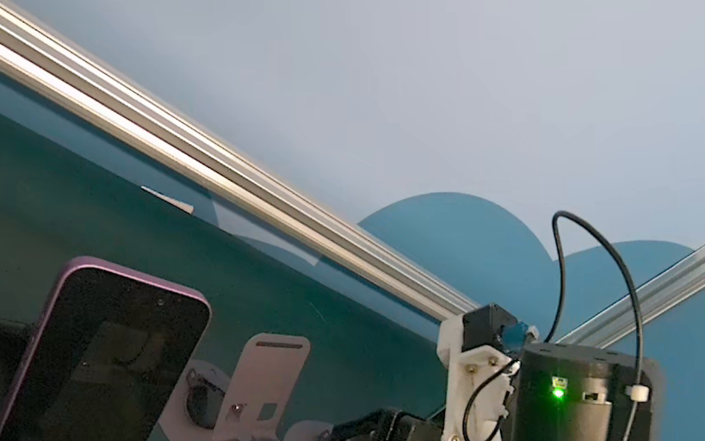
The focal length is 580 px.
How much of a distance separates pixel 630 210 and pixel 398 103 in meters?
0.313

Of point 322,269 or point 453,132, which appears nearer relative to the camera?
point 453,132

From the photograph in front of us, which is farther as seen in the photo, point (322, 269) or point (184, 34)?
point (322, 269)

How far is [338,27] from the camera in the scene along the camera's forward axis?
49.9cm

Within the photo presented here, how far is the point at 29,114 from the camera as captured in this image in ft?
1.667

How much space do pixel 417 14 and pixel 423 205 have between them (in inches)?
7.01

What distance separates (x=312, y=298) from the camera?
623 mm

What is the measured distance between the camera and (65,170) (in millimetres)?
508

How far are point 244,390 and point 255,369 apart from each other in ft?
0.053

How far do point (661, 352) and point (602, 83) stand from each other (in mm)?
369

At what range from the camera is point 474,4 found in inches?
19.72

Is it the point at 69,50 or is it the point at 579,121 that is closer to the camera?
the point at 69,50

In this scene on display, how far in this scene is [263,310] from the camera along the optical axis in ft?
1.835

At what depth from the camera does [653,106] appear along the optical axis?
22.78 inches

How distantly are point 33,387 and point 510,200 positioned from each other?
48.5 centimetres

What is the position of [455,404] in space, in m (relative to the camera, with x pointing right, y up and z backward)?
(0.066, -0.109, -0.350)

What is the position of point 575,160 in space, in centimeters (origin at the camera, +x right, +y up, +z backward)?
(23.1, 5.3, -60.8)

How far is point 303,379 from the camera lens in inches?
21.02

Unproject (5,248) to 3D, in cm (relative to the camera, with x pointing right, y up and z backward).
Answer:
(-23.0, -2.3, -42.4)

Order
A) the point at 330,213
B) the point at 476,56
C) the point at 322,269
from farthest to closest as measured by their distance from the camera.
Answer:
the point at 322,269 > the point at 330,213 > the point at 476,56

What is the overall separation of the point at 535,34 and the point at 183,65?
0.283 meters

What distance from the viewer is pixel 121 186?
537 millimetres

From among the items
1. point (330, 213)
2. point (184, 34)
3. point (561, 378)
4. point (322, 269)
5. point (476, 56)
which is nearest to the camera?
point (561, 378)
